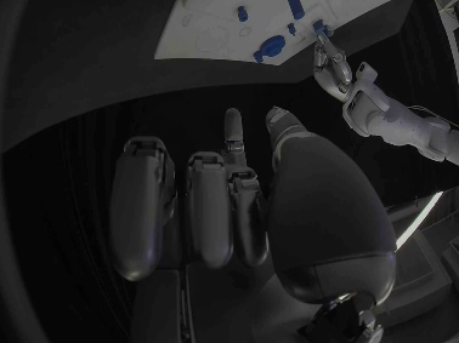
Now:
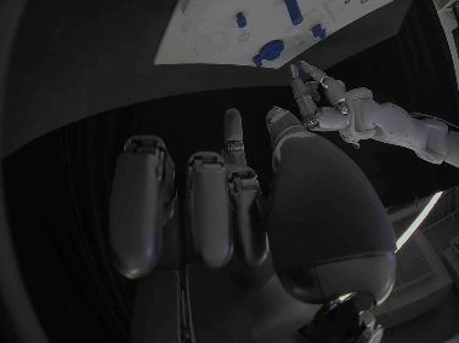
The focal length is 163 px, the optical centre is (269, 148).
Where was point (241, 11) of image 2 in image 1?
[242, 5]
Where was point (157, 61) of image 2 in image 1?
[157, 55]
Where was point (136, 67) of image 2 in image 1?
[136, 61]
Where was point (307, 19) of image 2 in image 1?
[309, 15]
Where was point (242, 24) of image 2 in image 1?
[243, 18]
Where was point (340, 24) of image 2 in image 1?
[342, 21]
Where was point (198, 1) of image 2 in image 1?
out of view
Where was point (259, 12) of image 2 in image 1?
[260, 7]
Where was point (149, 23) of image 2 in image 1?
[150, 17]
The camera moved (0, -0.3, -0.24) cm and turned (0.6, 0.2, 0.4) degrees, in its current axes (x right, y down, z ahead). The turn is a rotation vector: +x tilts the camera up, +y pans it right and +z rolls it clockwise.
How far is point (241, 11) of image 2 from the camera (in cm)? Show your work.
In image 1: (242, 5)
Lens distortion: too large to triangulate
Depth by eye ~ 18.8 cm
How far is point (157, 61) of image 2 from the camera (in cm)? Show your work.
In image 1: (157, 55)
Lens distortion: too large to triangulate
Depth by eye ~ 21.2 cm
